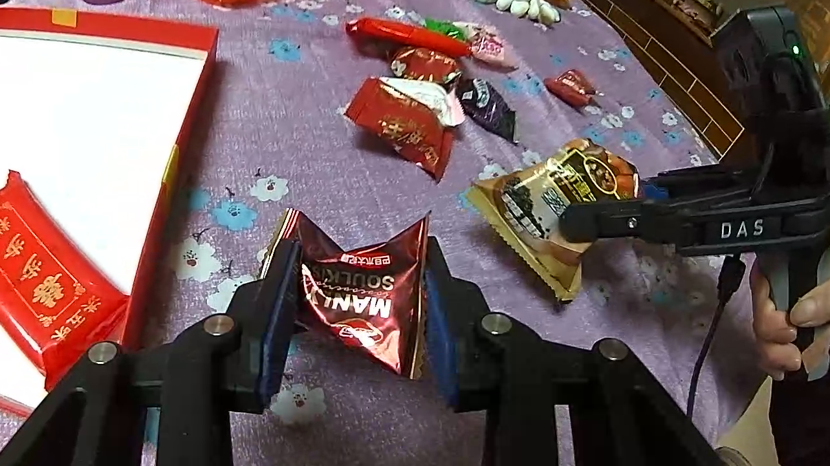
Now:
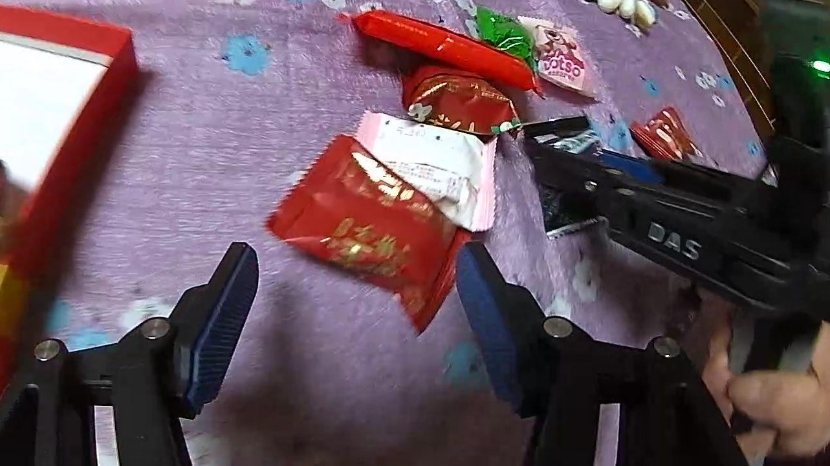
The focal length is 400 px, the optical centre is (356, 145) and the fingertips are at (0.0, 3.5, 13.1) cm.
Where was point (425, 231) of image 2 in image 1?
[430, 120]
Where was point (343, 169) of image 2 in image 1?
[376, 92]
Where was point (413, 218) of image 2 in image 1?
[421, 115]
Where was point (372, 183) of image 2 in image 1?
[394, 98]
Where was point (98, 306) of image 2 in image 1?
[230, 187]
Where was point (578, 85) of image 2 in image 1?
[500, 58]
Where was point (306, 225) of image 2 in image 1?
[365, 118]
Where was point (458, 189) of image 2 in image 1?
[440, 104]
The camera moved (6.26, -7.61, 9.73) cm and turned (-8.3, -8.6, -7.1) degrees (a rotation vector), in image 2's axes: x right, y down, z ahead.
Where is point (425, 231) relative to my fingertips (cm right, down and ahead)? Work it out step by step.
Match in image 1: (430, 120)
Lens distortion: small
Without the rotation = (430, 120) rotated by (8.3, 8.6, 7.1) degrees = (503, 73)
Disparity in y = 73 - 231 = -158 px
Pixels from centre = 73 - 145 = -72 px
Depth = (focal length * move down - pixels from centre * move ahead) / disparity = (400 * (-7.61) - (-72) * 9.73) / (-158) = (-3044 - (-700.56)) / (-158) = -2343.44 / (-158) = 14.8 cm
Right of the camera = (x - centre x) * depth / focal length = (425 - 356) * 14.8 / 400 = 2.6 cm
Down from the camera = (y - centre y) * depth / focal length = (231 - 145) * 14.8 / 400 = 3.2 cm
From the fingertips = (right, down, depth) - fingertips = (2.6, 3.2, 14.8) - (0.0, 3.5, 13.1) = (2.6, -0.3, 1.7) cm
Is that point where the fingertips would close? no
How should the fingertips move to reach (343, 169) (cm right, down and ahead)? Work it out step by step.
Match in image 1: (376, 92)
Lens distortion: small
Without the rotation = (376, 92) rotated by (8.3, 8.6, 7.1) degrees = (449, 37)
Disparity in y = 37 - 169 = -132 px
Pixels from centre = 37 - 145 = -108 px
Depth = (focal length * move down - pixels from centre * move ahead) / disparity = (400 * (-7.61) - (-108) * 9.73) / (-132) = (-3044 - (-1050.84)) / (-132) = -1993.16 / (-132) = 15.1 cm
Right of the camera = (x - centre x) * depth / focal length = (343 - 356) * 15.1 / 400 = -0.5 cm
Down from the camera = (y - centre y) * depth / focal length = (169 - 145) * 15.1 / 400 = 0.9 cm
From the fingertips = (right, down, depth) - fingertips = (-0.5, 0.9, 15.1) - (0.0, 3.5, 13.1) = (-0.5, -2.6, 2.0) cm
Is that point where the fingertips would close? no
